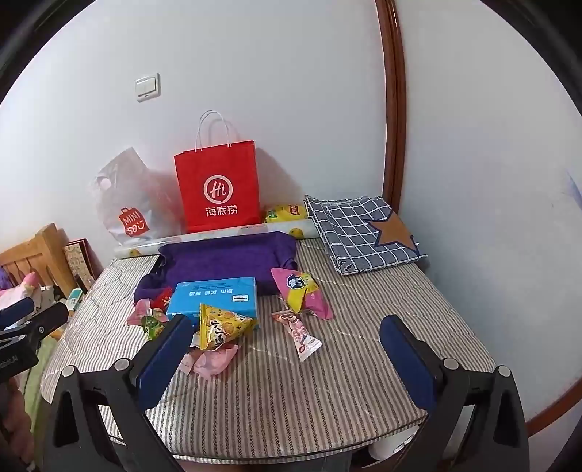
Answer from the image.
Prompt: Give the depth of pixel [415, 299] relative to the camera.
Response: ~41.0 centimeters

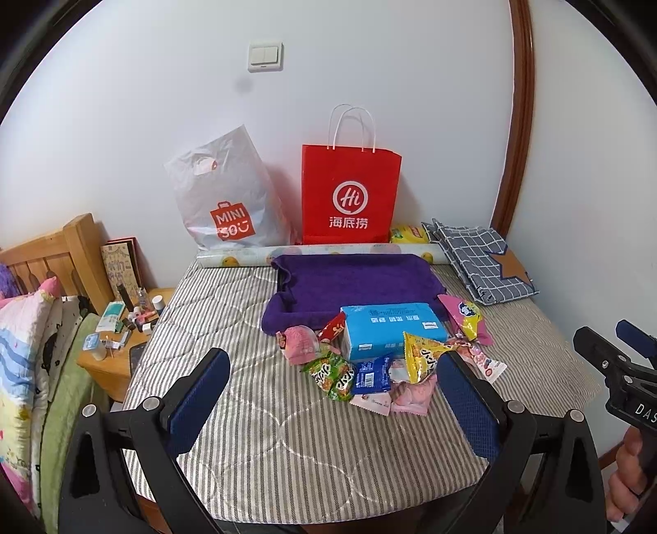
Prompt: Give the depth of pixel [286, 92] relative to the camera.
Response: ~50.9 centimeters

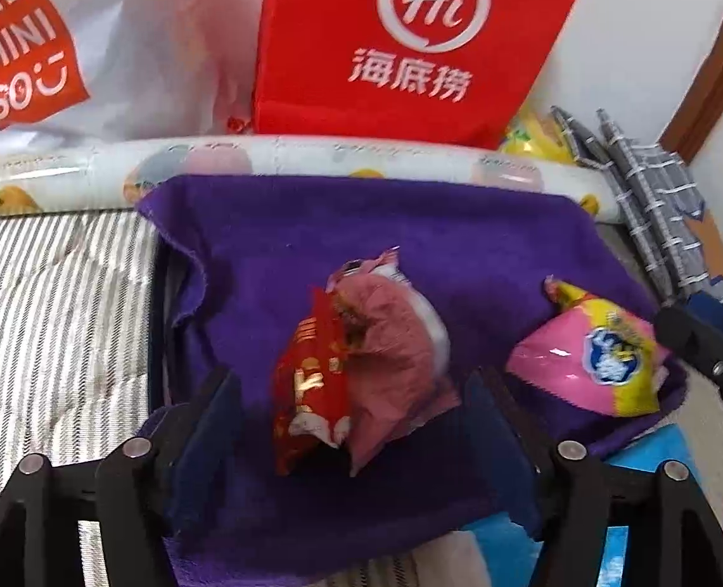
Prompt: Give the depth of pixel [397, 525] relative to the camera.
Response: ~13.1 centimeters

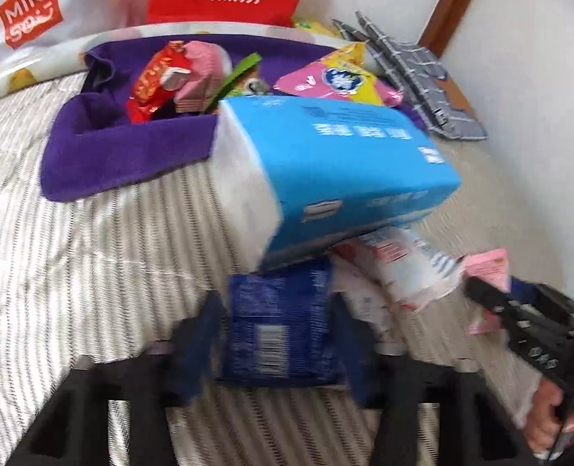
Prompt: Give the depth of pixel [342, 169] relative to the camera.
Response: ~11.9 centimeters

